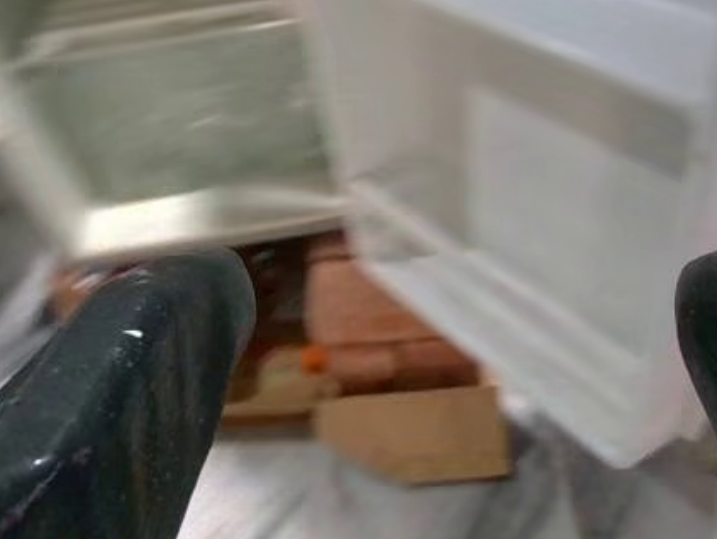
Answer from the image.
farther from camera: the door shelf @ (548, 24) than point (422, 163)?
nope
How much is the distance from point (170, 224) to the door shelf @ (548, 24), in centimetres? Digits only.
61.2
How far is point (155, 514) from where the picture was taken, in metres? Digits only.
0.075
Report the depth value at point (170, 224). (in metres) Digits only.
0.889
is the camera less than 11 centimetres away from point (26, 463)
yep
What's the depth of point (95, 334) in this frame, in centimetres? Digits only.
7.1
